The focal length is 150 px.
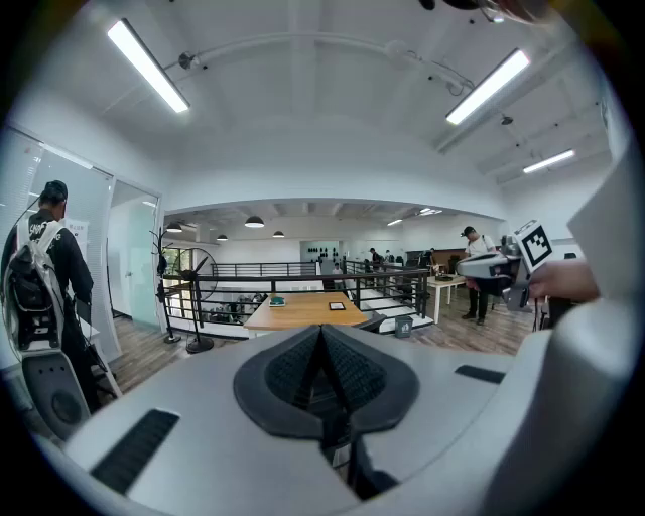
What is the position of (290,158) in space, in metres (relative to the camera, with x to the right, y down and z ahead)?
(-0.472, -1.517, 2.132)

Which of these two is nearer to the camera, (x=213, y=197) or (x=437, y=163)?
(x=213, y=197)

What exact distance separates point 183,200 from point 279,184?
1699 millimetres

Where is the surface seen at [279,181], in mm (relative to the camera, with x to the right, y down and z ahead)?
(-620, -1105, 2120)

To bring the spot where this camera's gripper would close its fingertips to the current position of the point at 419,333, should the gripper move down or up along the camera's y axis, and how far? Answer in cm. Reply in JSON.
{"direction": "down", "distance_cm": 125.1}

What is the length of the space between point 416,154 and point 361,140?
1187 mm

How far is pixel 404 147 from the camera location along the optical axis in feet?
7.691

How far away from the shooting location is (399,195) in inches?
91.40

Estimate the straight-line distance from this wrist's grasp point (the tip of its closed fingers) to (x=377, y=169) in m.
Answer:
2.809

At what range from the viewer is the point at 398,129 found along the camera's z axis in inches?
90.93

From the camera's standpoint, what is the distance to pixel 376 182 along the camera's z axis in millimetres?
2283

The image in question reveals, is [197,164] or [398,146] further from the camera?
[398,146]

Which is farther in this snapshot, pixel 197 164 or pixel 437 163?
pixel 437 163

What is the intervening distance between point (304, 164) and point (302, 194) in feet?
1.647

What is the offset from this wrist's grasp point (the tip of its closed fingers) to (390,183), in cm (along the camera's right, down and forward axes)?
(117.5, -126.4, 220.1)

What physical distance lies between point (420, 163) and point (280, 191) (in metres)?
2.697

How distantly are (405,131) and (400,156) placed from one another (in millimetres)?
719

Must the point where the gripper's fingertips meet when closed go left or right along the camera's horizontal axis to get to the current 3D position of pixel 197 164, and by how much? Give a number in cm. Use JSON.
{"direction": "left", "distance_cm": 215.7}

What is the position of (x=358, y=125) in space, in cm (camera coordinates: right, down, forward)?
(68.0, -235.7, 222.2)

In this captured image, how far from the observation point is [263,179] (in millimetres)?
2095

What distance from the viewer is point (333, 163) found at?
7.234ft

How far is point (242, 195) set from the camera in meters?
2.064

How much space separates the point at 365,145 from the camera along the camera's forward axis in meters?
2.259

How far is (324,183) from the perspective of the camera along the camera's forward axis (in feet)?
7.184

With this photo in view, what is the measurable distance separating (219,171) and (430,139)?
13.685ft
